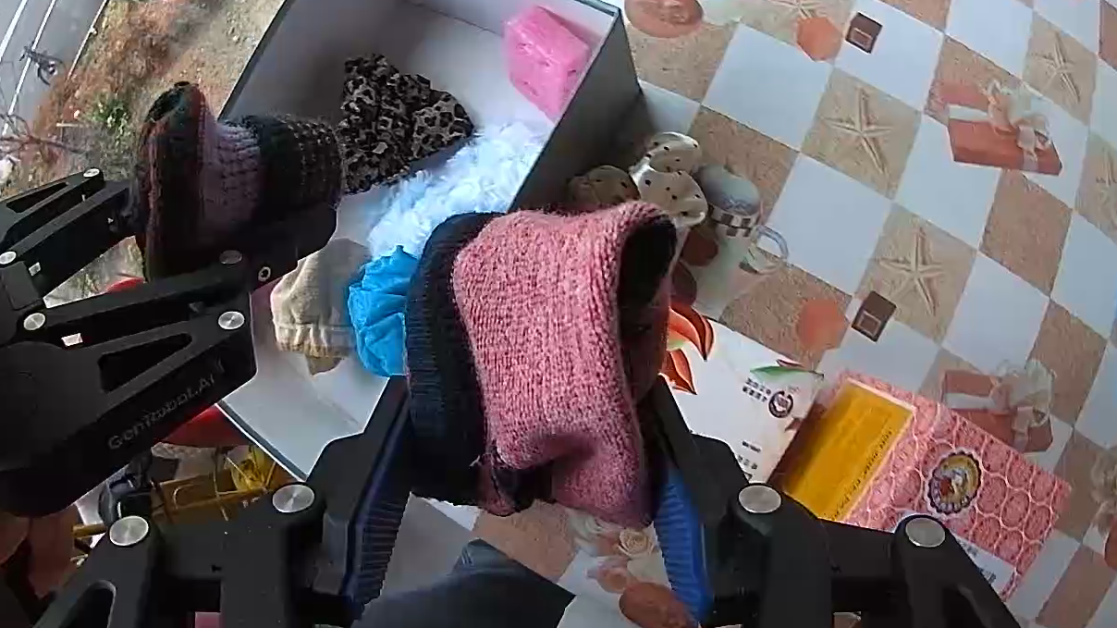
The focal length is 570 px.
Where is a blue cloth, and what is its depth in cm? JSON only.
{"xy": [379, 289], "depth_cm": 29.1}
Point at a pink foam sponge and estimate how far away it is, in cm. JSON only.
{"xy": [544, 51], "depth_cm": 28.4}
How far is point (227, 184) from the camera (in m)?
0.15
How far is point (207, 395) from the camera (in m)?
0.12
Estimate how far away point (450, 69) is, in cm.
37.5
